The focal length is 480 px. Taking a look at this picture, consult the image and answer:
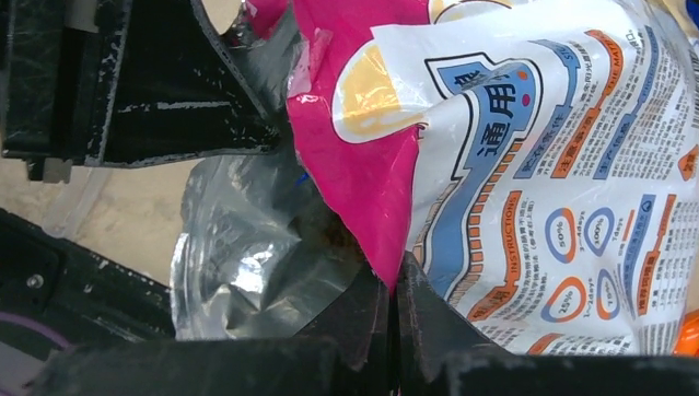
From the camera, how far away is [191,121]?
17.9 centimetres

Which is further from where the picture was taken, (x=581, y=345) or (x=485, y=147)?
(x=581, y=345)

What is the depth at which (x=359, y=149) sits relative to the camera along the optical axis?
0.130 meters

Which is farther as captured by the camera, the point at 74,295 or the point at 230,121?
the point at 74,295

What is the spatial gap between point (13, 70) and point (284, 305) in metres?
0.098

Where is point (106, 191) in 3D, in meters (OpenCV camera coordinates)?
(-0.234, -0.006, 0.484)

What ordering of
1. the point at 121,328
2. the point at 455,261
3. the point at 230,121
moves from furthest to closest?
the point at 121,328 > the point at 230,121 > the point at 455,261

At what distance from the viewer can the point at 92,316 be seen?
0.498m

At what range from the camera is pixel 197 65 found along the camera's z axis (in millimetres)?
170

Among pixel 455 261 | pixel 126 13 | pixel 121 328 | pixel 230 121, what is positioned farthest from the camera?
pixel 121 328

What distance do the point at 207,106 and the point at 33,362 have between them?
48.0 cm

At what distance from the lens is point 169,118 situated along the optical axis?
0.175 metres

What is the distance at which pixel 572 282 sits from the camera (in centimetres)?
18.4

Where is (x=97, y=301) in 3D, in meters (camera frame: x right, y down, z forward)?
(-0.249, 0.103, 0.496)

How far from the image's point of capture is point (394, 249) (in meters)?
0.117

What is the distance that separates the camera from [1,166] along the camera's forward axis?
0.504 metres

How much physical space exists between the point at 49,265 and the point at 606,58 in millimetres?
521

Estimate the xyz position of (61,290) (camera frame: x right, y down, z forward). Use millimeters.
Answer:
(-286, 93, 503)

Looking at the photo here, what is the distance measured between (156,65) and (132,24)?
0.050 ft

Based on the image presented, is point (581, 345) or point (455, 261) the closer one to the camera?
point (455, 261)

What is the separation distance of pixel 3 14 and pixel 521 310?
18.3 centimetres

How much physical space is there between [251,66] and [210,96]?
0.018 metres

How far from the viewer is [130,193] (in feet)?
1.571
